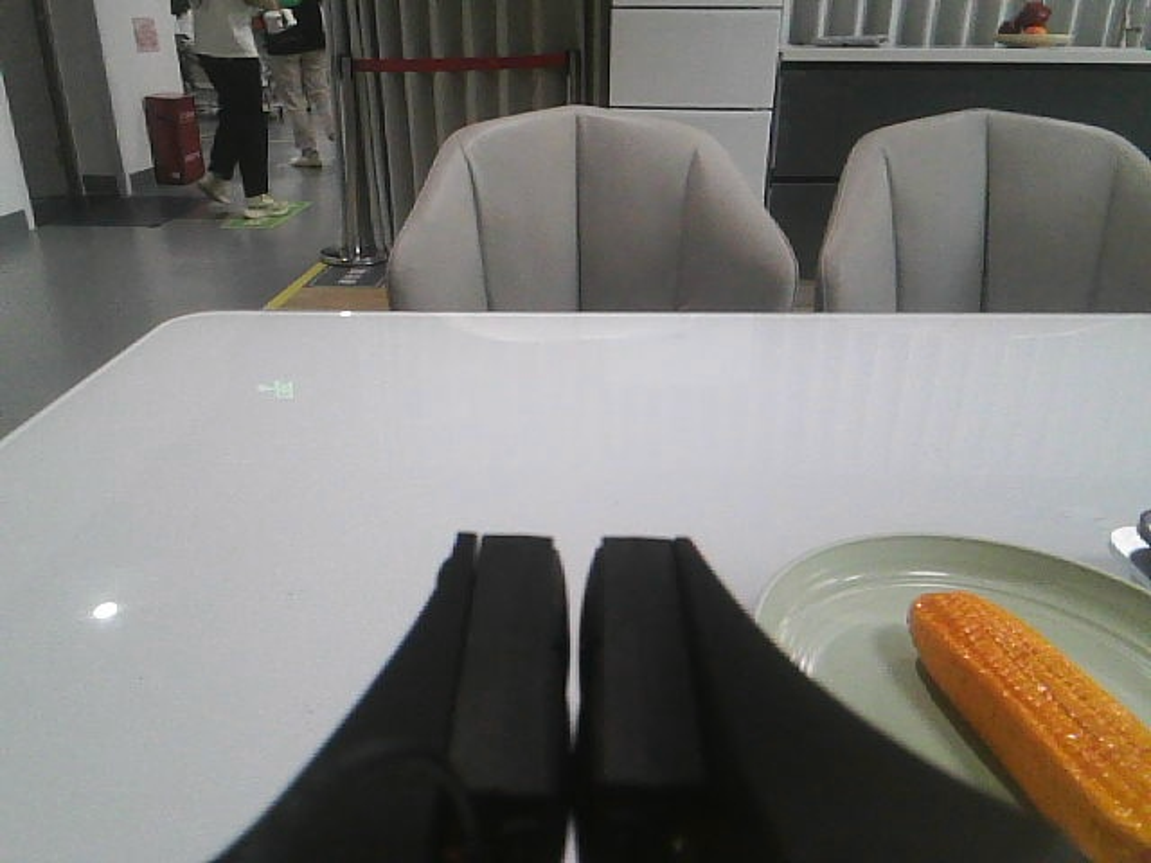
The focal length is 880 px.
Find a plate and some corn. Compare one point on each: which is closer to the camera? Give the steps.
Plate: at (833, 610), depth ≈ 40.0 cm
Corn: at (1072, 747), depth ≈ 28.7 cm
Compare the depths: 28.7 < 40.0
Closer: corn
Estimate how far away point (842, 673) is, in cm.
36.6
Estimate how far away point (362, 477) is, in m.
0.553
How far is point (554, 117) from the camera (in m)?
1.142
